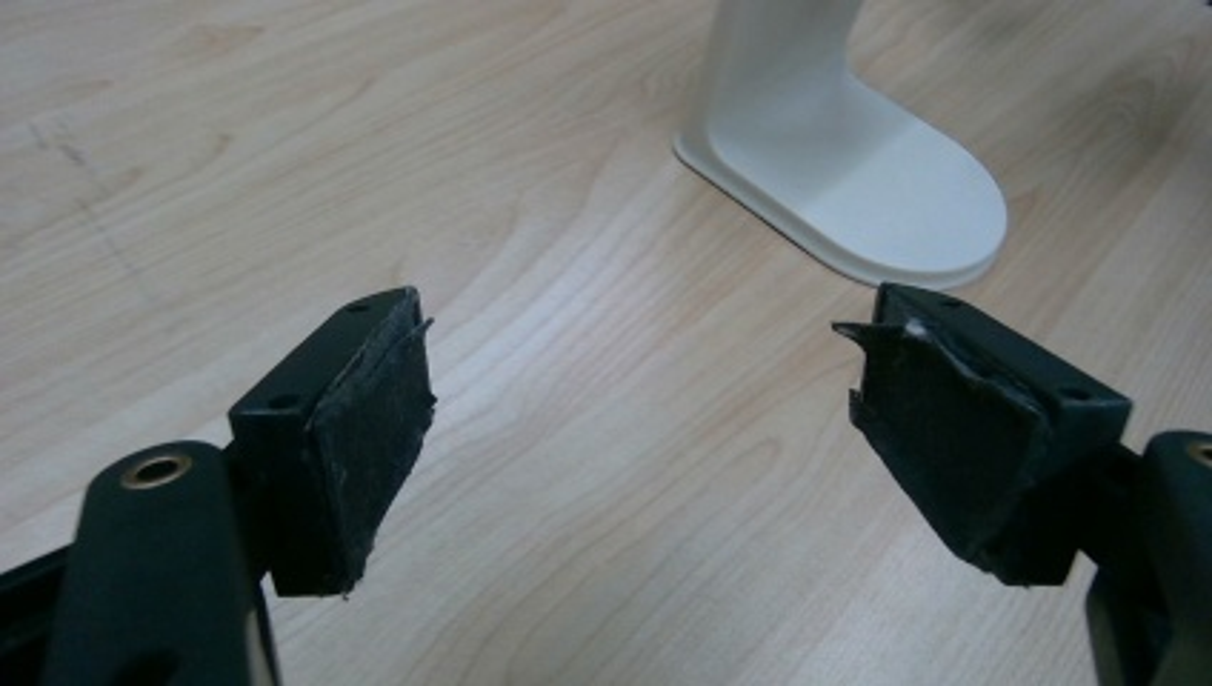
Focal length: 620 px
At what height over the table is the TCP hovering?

approx. 86 mm

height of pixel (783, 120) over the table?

approx. 15 mm

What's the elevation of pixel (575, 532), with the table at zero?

approx. 0 mm

